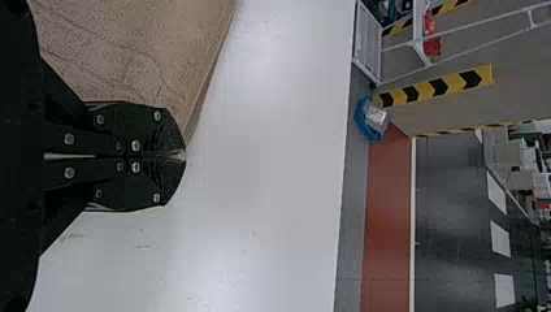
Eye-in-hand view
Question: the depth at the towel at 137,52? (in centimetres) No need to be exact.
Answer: ~23 cm

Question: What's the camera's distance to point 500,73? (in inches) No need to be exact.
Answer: ~67 in

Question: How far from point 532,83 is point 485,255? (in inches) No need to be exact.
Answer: ~162 in

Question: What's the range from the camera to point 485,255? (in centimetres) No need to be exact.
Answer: ~469 cm

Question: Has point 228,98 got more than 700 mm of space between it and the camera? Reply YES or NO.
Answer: NO

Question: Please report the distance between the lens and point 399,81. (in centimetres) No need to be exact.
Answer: ~213 cm

